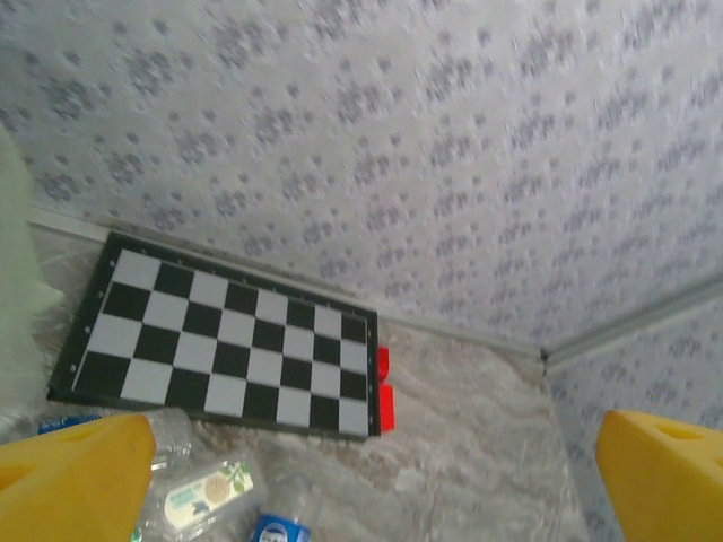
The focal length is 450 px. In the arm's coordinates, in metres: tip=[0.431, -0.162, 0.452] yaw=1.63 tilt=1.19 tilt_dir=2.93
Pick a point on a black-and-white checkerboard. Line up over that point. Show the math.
Black-and-white checkerboard: at (226, 350)
Going straight down, the gripper lands: below the picture
Gap right in the picture ~ 0.054 m
Gap up in the picture ~ 0.205 m
Picture right, in the arm's axes = (cos(yaw), sin(yaw)) = (cos(1.63), sin(1.63)) = (-0.059, 0.998)
Picture up, in the arm's axes = (-sin(yaw), cos(yaw)) = (-0.998, -0.059)
Move = gap right * picture right + gap up * picture up = 0.054 * (-0.059, 0.998) + 0.205 * (-0.998, -0.059) = (-0.208, 0.042) m
New position = tip + move = (0.431, -0.162) + (-0.208, 0.042) = (0.223, -0.120) m
Distance to move = sqrt((-0.208)**2 + 0.042**2) = 0.212 m
Lined up before moving (within 0.02 m)? 0.212 >= 0.02, so no
